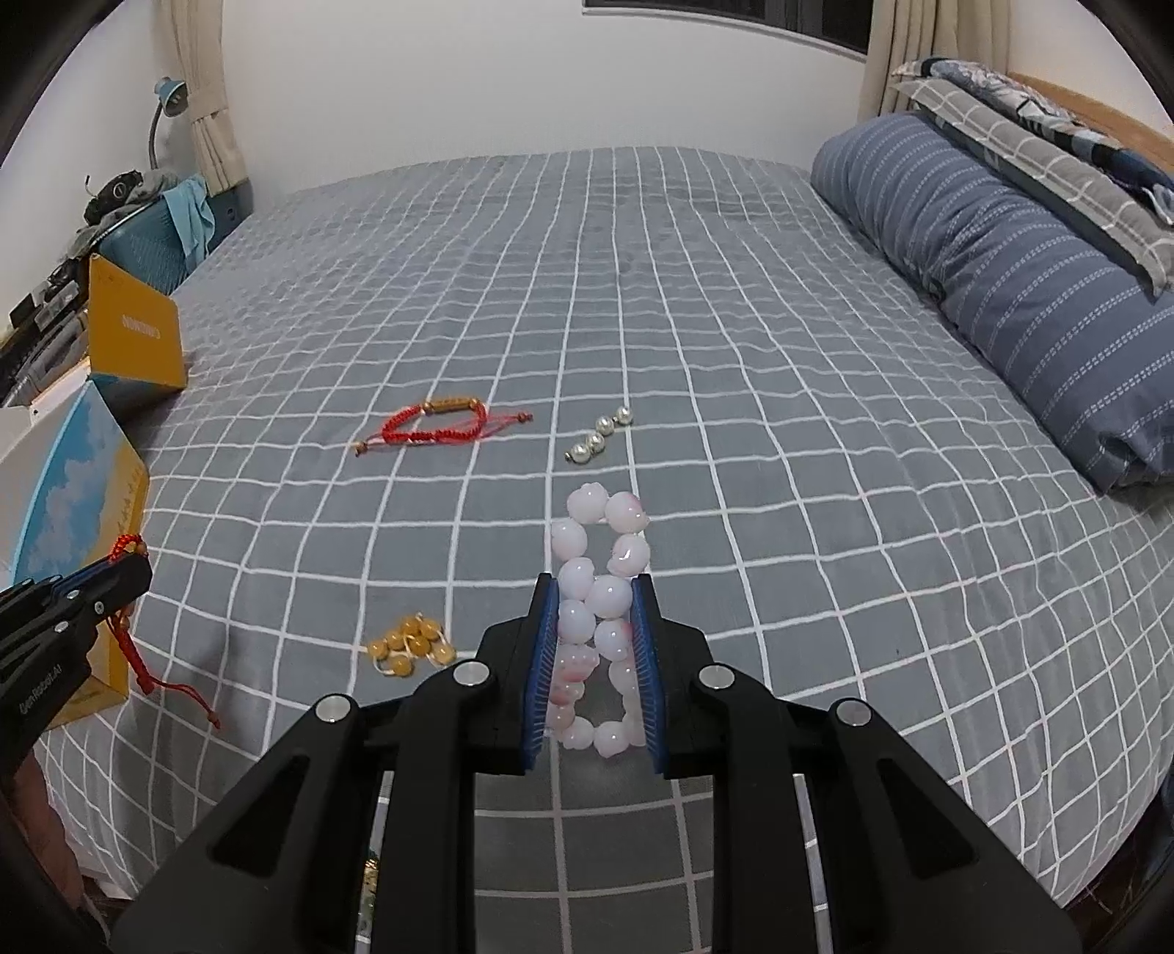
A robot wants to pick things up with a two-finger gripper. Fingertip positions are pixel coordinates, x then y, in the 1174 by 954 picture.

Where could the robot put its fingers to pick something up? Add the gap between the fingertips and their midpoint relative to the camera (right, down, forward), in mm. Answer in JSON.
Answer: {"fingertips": [[421, 455], [437, 397]], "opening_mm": 61, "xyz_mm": [-116, -37, 295]}

